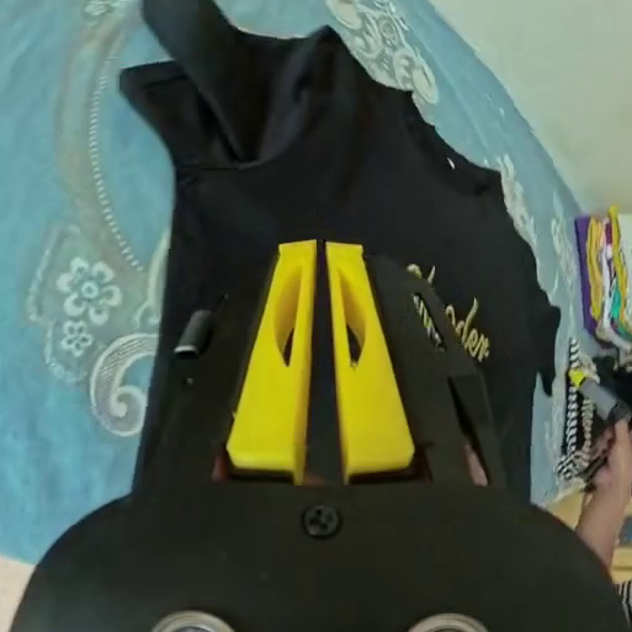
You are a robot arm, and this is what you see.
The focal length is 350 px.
### farther from camera: the spot at pixel [574, 440] than the spot at pixel [319, 116]?
Yes

### farther from camera: the spot at pixel [38, 292] than the spot at pixel [584, 341]?
No

### farther from camera: the spot at pixel [243, 65] than the spot at pixel [32, 255]?
Yes

### The spot at pixel [419, 348] is how far from the camera (centimetres)?
8.5

### Q: distance between the spot at pixel [419, 348] and the spot at pixel [38, 292] (centimetres)?
19.8

